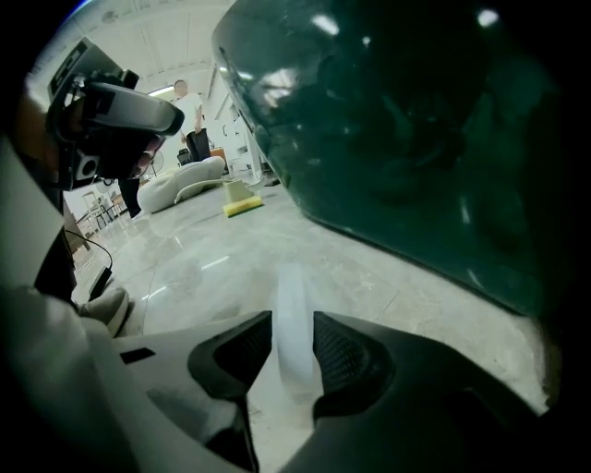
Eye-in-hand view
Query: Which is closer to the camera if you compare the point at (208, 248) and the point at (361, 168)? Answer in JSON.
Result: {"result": "point at (361, 168)"}
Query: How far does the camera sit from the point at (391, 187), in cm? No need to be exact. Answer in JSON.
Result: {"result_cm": 17}
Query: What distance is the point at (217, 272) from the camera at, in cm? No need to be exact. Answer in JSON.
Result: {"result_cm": 25}
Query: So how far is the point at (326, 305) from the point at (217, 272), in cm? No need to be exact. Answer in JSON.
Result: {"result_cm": 21}
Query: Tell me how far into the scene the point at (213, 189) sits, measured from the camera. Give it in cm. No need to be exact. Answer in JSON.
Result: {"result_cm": 104}
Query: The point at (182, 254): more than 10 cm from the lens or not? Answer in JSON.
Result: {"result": true}
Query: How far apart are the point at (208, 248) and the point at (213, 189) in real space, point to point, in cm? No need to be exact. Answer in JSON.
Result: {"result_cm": 97}
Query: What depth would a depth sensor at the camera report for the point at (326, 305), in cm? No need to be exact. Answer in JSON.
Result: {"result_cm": 17}
